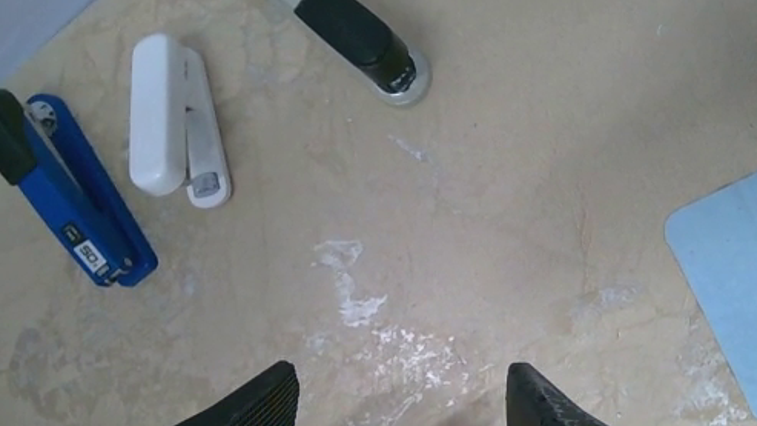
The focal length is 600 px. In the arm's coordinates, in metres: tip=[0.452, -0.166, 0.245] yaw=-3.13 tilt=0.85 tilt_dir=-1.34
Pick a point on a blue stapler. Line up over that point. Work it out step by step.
Blue stapler: pixel (33, 140)
Where the gripper would land: (504, 313)
Gap right in the image ≈ -0.297 m
Gap up in the image ≈ 0.109 m
Image right, in the arm's axes = (cos(yaw), sin(yaw)) = (cos(-3.13), sin(-3.13)) = (-1.000, -0.012)
Image up, in the arm's axes = (-sin(yaw), cos(yaw)) = (0.012, -1.000)
Move = gap right × image right + gap up × image up = -0.297 × (-1.000, -0.012) + 0.109 × (0.012, -1.000) = (0.298, -0.105) m
Goal = tip + move = (0.452, -0.166) + (0.298, -0.105) = (0.750, -0.271) m
Length of the move = √(0.298² + (-0.105)²) = 0.316 m
Already lined up (within 0.02 m)? 0.316 ≥ 0.02, so no
